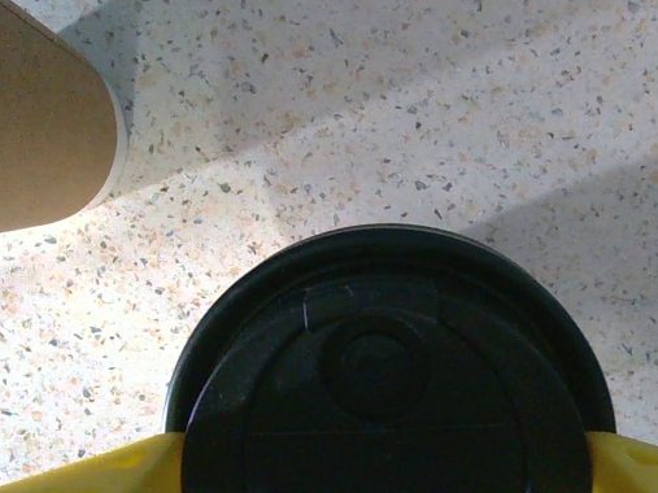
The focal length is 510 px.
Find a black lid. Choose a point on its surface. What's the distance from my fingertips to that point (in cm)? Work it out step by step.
Where the fingertips would meet: pixel (384, 461), depth ≈ 9.3 cm
Black lid: pixel (379, 397), depth ≈ 8.6 cm
Ahead = object depth − fingertip depth = 8.6 − 9.3 = -0.7 cm
Right of the fingertips ≈ -0.1 cm
Down from the fingertips ≈ -1.3 cm
Distance = √(ahead² + right² + down²) = √((-0.7)² + (-0.1)² + (-1.3)²) = 1.5 cm
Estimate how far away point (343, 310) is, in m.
0.085
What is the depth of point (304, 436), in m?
0.086
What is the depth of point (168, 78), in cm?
18.2
